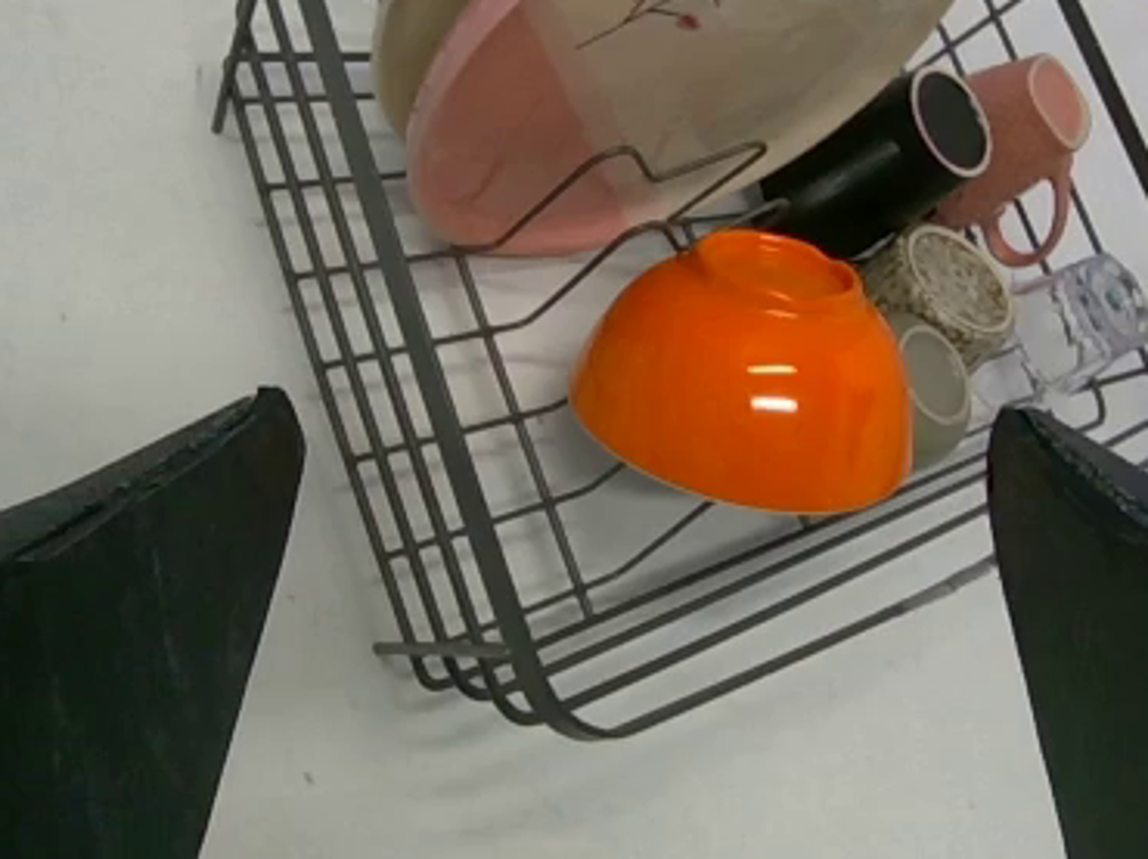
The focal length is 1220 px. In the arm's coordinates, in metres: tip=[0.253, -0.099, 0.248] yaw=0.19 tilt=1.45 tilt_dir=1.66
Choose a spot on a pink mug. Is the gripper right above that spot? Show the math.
Pink mug: at (1034, 103)
Where the gripper would land: (85, 713)
Error right in the image ≈ 0.291 m
Error up in the image ≈ 0.274 m
Image right, in the arm's axes = (cos(yaw), sin(yaw)) = (cos(0.19), sin(0.19)) = (0.982, 0.189)
Image up, in the arm's axes = (-sin(yaw), cos(yaw)) = (-0.189, 0.982)
Move = error right × image right + error up × image up = 0.291 × (0.982, 0.189) + 0.274 × (-0.189, 0.982) = (0.234, 0.324) m
Target = tip + move = (0.253, -0.099) + (0.234, 0.324) = (0.487, 0.225) m
Distance to move = √(0.234² + 0.324²) = 0.400 m
Lined up (within 0.02 m)? 0.400 ≥ 0.02, so no
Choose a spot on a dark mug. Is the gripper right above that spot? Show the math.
Dark mug: at (916, 144)
Where the gripper would land: (85, 713)
Error right in the image ≈ 0.228 m
Error up in the image ≈ 0.230 m
Image right, in the arm's axes = (cos(yaw), sin(yaw)) = (cos(0.19), sin(0.19)) = (0.982, 0.189)
Image up, in the arm's axes = (-sin(yaw), cos(yaw)) = (-0.189, 0.982)
Move = error right × image right + error up × image up = 0.228 × (0.982, 0.189) + 0.230 × (-0.189, 0.982) = (0.180, 0.269) m
Target = tip + move = (0.253, -0.099) + (0.180, 0.269) = (0.433, 0.170) m
Distance to move = √(0.180² + 0.269²) = 0.324 m
Lined up (within 0.02 m)? 0.324 ≥ 0.02, so no
